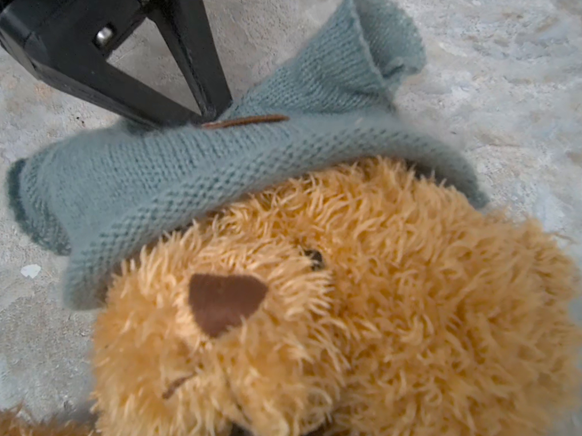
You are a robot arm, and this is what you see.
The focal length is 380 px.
Prompt: Is the grey-green knitted garment at column 122, row 183 to the right of the gripper? Return JSON.
Response: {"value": false}

Prompt: Would a 7.1cm forward shift leave the gripper's fingertips beyond the grey-green knitted garment at column 122, row 183? Return JSON.
Response: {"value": true}

